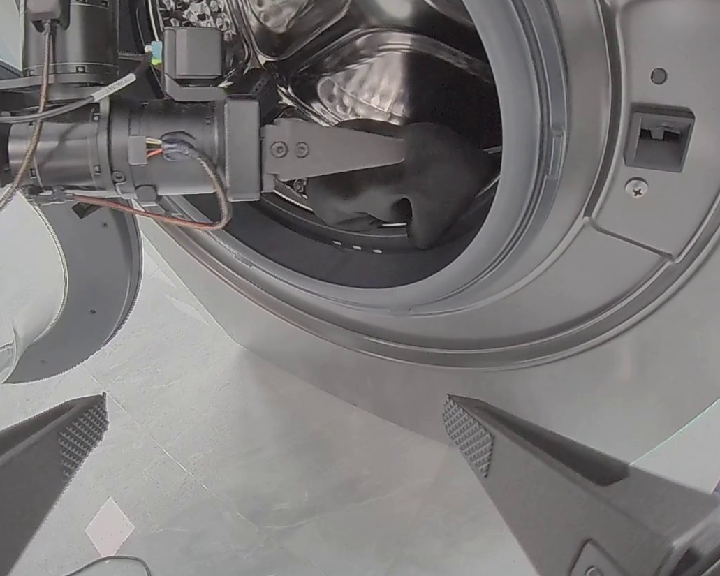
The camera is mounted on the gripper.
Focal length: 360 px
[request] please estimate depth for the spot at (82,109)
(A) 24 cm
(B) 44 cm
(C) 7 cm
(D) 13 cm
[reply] (D) 13 cm
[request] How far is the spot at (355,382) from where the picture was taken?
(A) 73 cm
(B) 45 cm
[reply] (B) 45 cm
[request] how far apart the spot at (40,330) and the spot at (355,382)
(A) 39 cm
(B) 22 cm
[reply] (A) 39 cm
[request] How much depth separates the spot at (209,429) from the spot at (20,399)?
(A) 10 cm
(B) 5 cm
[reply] (A) 10 cm
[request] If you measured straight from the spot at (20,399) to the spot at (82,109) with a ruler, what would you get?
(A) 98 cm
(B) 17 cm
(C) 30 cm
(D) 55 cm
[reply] (A) 98 cm
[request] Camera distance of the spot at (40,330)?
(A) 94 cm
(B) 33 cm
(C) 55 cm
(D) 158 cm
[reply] (B) 33 cm
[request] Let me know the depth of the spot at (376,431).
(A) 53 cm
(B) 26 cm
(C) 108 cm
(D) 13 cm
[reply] (A) 53 cm
